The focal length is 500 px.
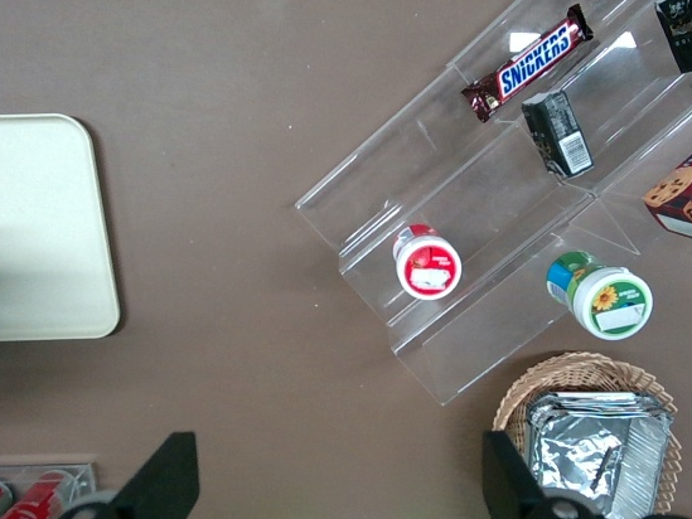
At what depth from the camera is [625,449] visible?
23.16 inches

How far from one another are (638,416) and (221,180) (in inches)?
21.46

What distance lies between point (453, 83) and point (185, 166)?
12.13 inches

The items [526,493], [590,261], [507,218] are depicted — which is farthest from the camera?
[507,218]

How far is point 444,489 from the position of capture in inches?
26.31

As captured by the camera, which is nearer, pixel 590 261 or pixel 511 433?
pixel 590 261

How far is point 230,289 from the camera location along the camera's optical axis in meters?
0.607

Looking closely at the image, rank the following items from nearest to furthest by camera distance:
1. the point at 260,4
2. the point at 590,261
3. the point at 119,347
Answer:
1. the point at 590,261
2. the point at 260,4
3. the point at 119,347

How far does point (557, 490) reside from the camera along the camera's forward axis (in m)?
0.601

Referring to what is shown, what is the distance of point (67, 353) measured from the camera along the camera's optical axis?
0.634 m

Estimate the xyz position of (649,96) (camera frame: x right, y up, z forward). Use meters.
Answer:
(0.329, 0.177, 0.530)

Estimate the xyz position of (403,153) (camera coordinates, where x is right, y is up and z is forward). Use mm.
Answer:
(65, 120, 559)

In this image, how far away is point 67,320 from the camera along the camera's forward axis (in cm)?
61.8

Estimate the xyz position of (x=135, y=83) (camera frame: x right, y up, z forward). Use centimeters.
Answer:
(-22.3, 18.7, 55.0)

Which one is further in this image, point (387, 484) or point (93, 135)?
point (387, 484)

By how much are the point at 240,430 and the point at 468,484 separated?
1.024 ft

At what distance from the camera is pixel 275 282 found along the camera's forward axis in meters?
0.602

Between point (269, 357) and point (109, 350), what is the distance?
0.636ft

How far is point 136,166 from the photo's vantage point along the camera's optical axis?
1.880ft

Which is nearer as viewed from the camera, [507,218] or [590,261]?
[590,261]

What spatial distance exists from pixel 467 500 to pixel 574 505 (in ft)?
2.126

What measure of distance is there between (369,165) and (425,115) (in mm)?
82

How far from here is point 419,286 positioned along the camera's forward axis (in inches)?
15.30
